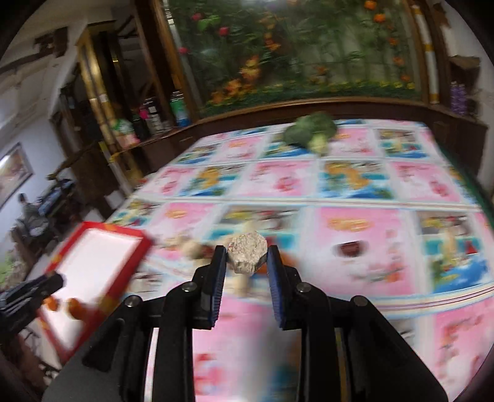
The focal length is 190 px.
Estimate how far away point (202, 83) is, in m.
1.256
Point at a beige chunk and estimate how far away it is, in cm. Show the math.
Location: (247, 250)
Opposite edges: (247, 233), (247, 274)
Span in the image = 274 − 233 = 41 px
True span ≈ 2.6 cm
Depth = focal length × true span ÷ span in the image = 190 × 2.6 ÷ 41 = 12.0 cm
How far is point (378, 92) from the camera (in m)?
0.825
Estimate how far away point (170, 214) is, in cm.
34.0
